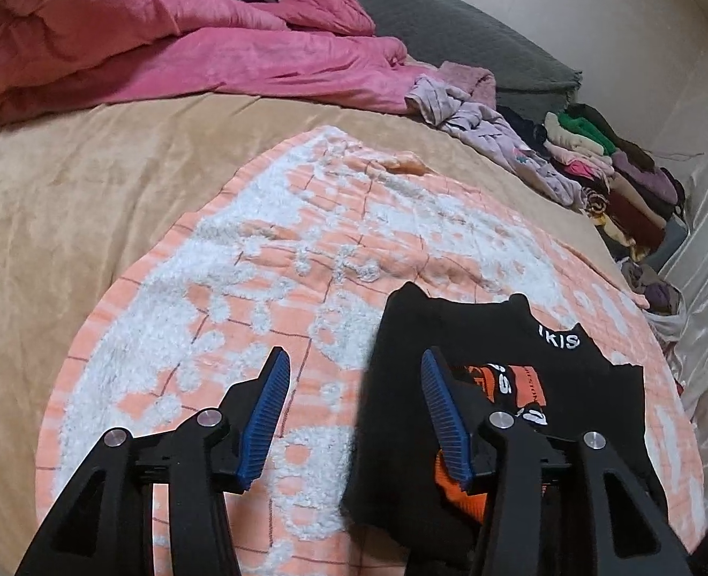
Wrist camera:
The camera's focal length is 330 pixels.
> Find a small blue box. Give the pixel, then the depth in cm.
I'd need a view that shows the small blue box, and this one doesn't.
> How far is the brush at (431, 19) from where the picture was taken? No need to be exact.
I'd need a view that shows the brush, and this one doesn't.
> At which pixel can you see the peach-and-white blanket, and how far away, in cm?
(226, 310), 23 centimeters
> I want to know how far the surface at (469, 220) is from the camera. No need to be exact.
49 centimeters
